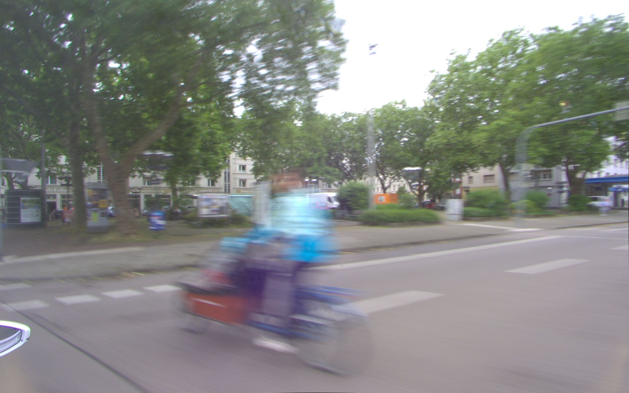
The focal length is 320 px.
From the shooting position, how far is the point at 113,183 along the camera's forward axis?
50.4ft

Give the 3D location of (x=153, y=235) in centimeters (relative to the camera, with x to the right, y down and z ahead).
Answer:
(-750, 146, 1491)

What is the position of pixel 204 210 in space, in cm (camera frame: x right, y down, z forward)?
(-525, 35, 1531)

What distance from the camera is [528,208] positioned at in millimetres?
27898

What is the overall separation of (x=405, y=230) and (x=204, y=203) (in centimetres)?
1040

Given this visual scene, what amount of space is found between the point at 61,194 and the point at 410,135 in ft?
201

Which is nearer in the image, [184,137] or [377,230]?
[377,230]

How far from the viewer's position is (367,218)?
20605 mm

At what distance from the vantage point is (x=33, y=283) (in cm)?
709

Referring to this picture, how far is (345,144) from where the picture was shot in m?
50.5

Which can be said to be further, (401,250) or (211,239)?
(211,239)

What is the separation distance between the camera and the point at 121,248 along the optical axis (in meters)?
11.7

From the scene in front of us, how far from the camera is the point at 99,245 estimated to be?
13.0 m

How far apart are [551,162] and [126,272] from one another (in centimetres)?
4491

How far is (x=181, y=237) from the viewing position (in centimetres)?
1511

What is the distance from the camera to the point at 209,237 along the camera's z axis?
14.9 m

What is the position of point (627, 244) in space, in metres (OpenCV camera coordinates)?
(11.35, 1.46, 11.69)

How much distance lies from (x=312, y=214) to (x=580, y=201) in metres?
41.6

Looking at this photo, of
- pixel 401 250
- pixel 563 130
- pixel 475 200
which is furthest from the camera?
pixel 563 130

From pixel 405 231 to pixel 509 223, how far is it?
9.83 meters

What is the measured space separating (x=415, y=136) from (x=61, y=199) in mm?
59108

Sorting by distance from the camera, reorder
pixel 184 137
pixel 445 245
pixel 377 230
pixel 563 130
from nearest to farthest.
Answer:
pixel 445 245 → pixel 377 230 → pixel 184 137 → pixel 563 130

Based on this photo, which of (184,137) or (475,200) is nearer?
(184,137)
